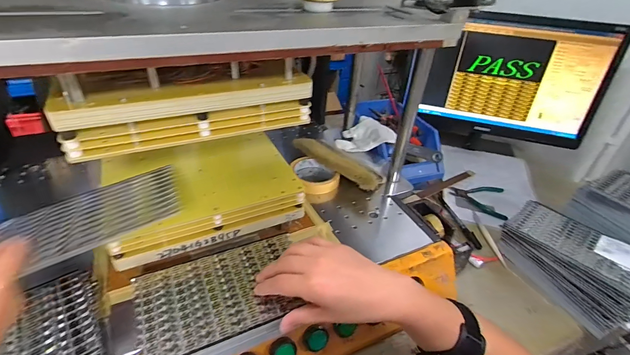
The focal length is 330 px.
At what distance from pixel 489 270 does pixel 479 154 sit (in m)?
0.38

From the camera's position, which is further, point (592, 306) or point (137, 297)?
point (592, 306)

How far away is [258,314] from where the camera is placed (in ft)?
1.16

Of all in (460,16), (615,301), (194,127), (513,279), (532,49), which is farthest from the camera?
(532,49)

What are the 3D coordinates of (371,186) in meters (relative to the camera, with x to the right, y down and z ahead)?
(0.097, 0.015, 0.565)

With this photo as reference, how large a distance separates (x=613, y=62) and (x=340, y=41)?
0.69m

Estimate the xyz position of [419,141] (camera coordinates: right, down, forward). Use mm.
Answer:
(244, -85, 772)

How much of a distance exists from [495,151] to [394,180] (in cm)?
42.0

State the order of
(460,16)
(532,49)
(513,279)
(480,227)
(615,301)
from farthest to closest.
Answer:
1. (532,49)
2. (480,227)
3. (513,279)
4. (615,301)
5. (460,16)

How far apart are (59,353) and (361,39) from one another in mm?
421

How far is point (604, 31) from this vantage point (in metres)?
0.69

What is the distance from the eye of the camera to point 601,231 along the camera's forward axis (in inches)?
22.59

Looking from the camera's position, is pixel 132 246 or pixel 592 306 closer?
pixel 132 246

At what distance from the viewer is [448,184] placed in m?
0.77

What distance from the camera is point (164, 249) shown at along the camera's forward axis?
0.40m

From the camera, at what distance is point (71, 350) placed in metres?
0.32

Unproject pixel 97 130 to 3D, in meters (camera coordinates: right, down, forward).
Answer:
(-0.197, -0.042, 0.298)

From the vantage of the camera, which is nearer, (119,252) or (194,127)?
(194,127)

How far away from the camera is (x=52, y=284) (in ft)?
1.21

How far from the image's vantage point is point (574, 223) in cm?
58.7

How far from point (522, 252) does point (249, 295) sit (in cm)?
47.9

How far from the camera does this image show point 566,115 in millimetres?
791

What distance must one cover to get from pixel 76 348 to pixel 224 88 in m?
0.29
